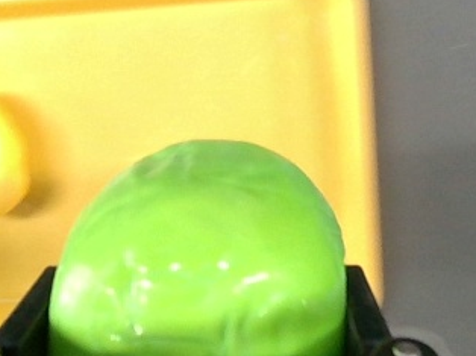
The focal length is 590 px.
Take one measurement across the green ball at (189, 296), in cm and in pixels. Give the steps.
Physical size ≈ 6.8 cm
Edge pixels: (52, 296), (344, 296)
Size in the image = 344 − 52 = 292 px
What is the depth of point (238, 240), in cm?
13.0
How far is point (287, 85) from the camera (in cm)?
40.3
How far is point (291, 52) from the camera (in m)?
0.401
